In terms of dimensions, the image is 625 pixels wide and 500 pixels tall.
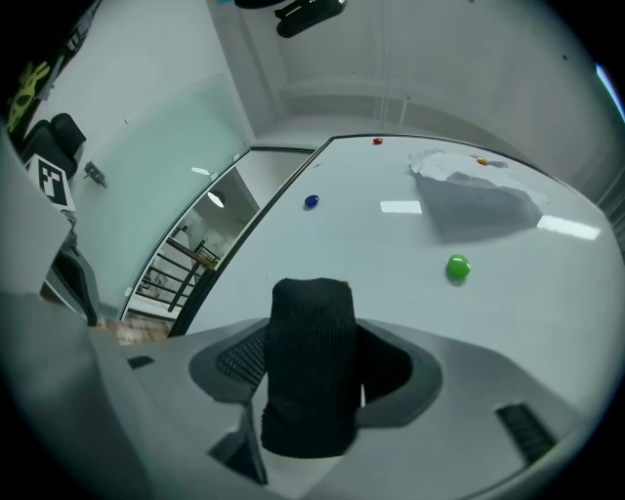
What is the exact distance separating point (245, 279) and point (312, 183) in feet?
0.926

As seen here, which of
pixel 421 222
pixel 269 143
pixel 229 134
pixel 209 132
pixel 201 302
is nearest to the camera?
pixel 421 222

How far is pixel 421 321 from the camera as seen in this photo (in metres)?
0.122

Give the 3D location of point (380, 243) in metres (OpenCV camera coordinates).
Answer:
(0.096, -0.006, 0.195)

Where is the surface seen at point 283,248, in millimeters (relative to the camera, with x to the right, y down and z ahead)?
(-48, 1, 250)

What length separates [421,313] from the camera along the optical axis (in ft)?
0.416

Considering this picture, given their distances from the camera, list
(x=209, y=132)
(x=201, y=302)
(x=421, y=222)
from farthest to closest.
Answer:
(x=209, y=132) → (x=201, y=302) → (x=421, y=222)

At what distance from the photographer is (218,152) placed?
1.208 metres

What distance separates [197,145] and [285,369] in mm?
1722

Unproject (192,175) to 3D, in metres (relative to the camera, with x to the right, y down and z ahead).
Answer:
(-1.122, -0.684, 1.084)

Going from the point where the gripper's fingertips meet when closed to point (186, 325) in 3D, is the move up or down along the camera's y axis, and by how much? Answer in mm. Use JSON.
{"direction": "down", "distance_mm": 91}

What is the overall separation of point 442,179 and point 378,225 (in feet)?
0.574

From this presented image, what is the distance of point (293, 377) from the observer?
0.081 meters

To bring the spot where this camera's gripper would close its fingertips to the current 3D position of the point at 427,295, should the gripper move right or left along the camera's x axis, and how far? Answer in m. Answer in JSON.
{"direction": "right", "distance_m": 0.135}

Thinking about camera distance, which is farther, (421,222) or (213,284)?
(213,284)

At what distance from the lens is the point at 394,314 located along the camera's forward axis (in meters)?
0.137

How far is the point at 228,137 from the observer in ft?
3.976

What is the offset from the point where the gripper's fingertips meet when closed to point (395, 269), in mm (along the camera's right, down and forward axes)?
(109, -27, 60)

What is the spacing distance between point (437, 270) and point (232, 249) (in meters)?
0.348

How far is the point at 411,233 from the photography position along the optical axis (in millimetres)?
186

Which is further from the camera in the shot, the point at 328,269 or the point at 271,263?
the point at 271,263

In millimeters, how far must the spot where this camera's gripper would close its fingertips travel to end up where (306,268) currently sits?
108

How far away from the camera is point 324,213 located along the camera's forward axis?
0.272 meters

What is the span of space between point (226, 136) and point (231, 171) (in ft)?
1.324

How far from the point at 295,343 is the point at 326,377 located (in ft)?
0.105

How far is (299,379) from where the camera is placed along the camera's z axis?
80 millimetres

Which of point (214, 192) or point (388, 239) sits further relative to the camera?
point (214, 192)
